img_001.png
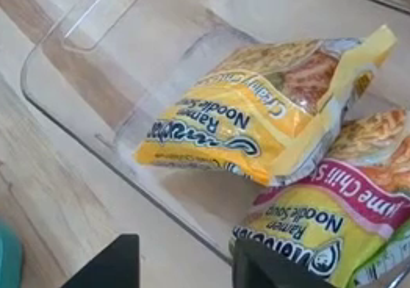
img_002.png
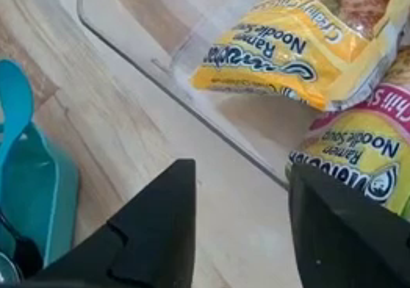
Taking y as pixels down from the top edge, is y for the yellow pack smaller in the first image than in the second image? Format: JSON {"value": "no"}
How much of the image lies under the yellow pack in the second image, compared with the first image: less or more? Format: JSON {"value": "more"}
